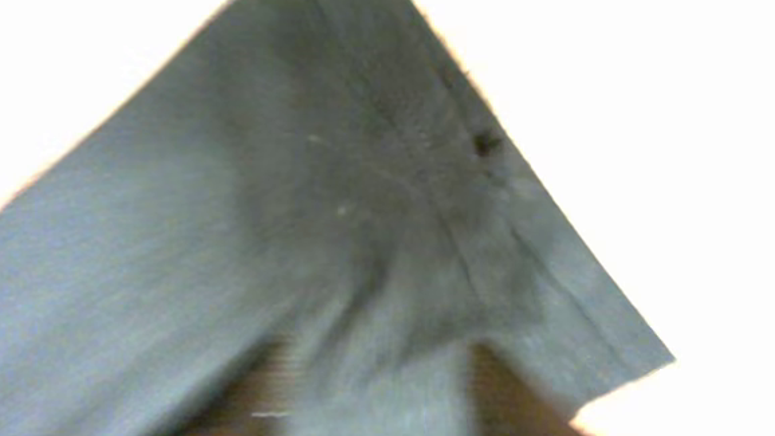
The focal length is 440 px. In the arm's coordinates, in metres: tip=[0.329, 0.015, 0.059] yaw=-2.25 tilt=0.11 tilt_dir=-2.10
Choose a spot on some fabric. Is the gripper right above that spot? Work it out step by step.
Fabric: at (302, 200)
Where the gripper would land: (358, 228)
Offset right in the picture ≈ -0.019 m
Offset up in the picture ≈ 0.011 m
Picture right, in the arm's axes = (cos(yaw), sin(yaw)) = (cos(-2.25), sin(-2.25)) = (-0.628, -0.778)
Picture up, in the arm's axes = (-sin(yaw), cos(yaw)) = (0.778, -0.628)
Move = offset right × picture right + offset up × picture up = -0.019 × (-0.628, -0.778) + 0.011 × (0.778, -0.628) = (0.020, 0.008) m
Goal = tip + move = (0.329, 0.015) + (0.020, 0.008) = (0.349, 0.023) m
Distance to move = √(0.020² + 0.008²) = 0.022 m
Lined up (within 0.02 m)? 0.022 ≥ 0.02, so no
